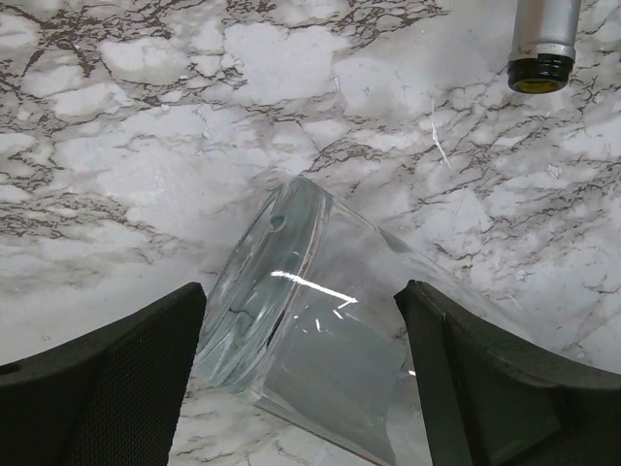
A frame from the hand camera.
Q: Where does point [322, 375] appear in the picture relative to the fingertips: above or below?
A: In the picture, point [322, 375] is below the fingertips.
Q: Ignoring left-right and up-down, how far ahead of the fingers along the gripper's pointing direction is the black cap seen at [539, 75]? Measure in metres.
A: Estimated 0.100 m.
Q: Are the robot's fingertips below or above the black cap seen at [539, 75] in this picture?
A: In the picture, the robot's fingertips are below the black cap seen at [539, 75].
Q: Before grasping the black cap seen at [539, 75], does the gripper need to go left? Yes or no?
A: No.
